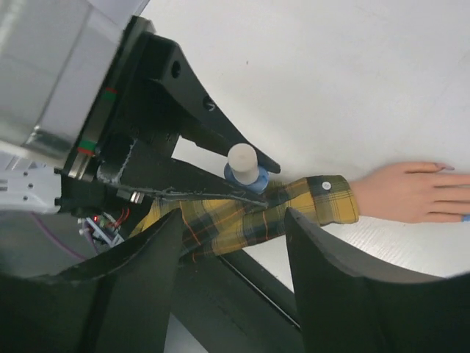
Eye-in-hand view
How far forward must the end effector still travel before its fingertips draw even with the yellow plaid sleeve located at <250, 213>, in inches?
Estimated 6.4 in.

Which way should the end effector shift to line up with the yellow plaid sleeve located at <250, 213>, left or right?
right

